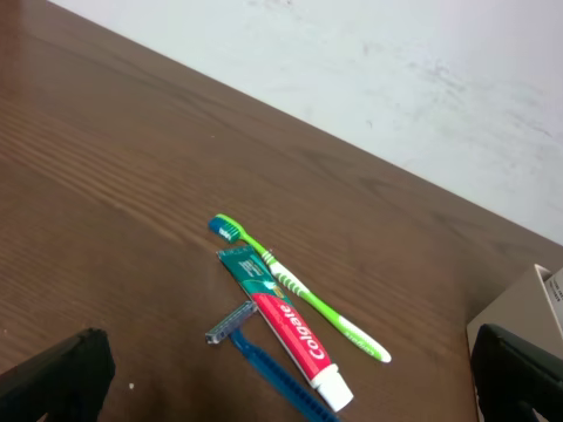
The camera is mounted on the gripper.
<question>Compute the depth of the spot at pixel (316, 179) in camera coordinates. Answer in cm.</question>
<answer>~47.4 cm</answer>
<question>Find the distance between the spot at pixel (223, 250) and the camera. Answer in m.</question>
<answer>~0.313 m</answer>
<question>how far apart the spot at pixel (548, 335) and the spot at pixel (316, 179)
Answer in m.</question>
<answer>~0.287 m</answer>
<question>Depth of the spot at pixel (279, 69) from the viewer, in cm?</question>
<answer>~56.6 cm</answer>
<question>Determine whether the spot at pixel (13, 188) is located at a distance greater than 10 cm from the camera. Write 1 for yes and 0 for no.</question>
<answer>1</answer>
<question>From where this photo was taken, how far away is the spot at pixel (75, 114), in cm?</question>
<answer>~39.6 cm</answer>
